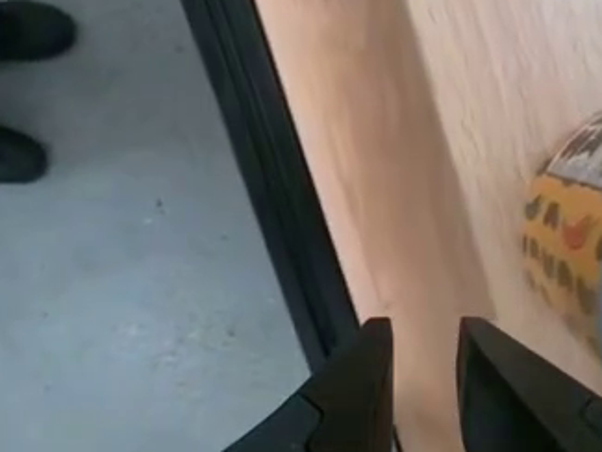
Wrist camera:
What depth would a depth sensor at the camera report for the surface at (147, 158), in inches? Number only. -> 42.2
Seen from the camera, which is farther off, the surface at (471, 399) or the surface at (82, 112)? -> surface at (82, 112)
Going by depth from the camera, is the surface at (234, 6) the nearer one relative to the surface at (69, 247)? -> Yes.
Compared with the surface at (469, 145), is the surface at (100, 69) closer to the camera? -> No.
